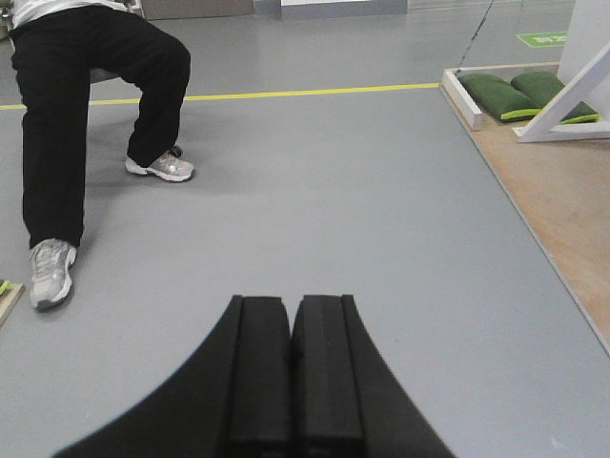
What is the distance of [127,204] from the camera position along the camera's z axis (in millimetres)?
1759

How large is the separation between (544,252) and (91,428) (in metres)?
1.274

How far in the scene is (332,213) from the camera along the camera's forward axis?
1.628m

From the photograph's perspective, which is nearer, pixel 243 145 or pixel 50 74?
pixel 50 74

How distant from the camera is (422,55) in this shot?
111.26 inches

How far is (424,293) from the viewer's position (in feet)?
4.260

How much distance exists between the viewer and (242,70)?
2848 mm

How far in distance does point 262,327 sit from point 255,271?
1.296m

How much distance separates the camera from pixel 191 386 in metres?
0.106

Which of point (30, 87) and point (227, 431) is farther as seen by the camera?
point (30, 87)

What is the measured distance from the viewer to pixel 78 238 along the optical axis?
4.930ft

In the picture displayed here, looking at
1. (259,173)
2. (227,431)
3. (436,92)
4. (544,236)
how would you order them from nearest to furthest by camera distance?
1. (227,431)
2. (544,236)
3. (259,173)
4. (436,92)

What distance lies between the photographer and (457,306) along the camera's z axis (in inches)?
49.27

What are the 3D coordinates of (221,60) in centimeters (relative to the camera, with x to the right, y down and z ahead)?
(-45.4, -94.1, 300.7)

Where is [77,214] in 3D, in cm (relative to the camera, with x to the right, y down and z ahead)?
(-68.4, 1.9, 150.8)

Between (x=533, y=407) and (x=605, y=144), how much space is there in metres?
1.270

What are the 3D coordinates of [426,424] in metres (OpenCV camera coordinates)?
(0.028, 0.046, 0.100)

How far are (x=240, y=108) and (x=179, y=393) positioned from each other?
2371 millimetres

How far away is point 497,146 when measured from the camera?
1.885m

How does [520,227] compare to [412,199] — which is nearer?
[520,227]

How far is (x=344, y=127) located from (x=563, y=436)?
1.487 meters

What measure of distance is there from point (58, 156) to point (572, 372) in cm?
152.8

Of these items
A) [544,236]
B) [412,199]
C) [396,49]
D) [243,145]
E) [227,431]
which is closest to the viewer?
[227,431]
